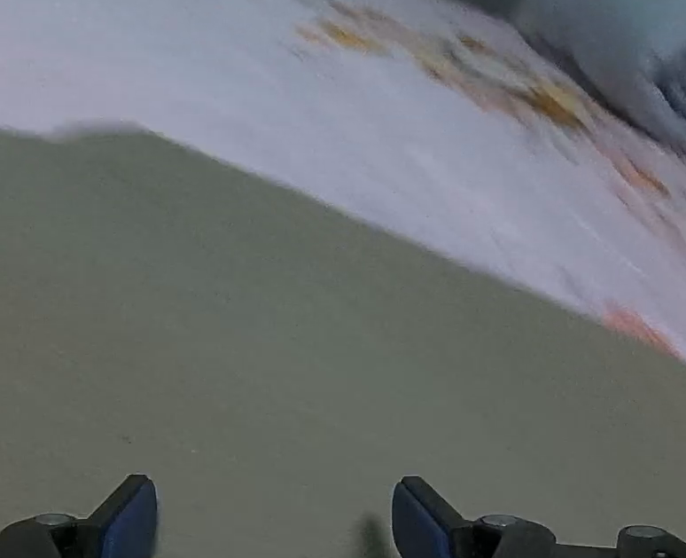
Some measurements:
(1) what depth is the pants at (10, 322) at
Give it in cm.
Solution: It's 18.5 cm away.
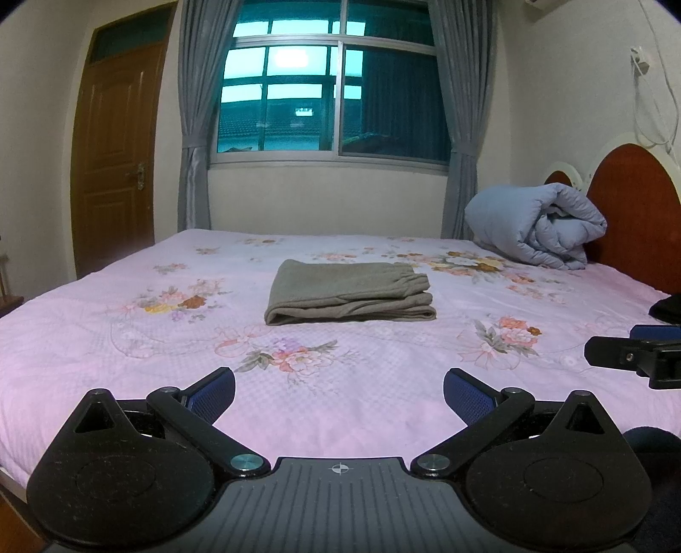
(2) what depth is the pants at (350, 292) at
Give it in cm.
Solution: It's 52.5 cm away.
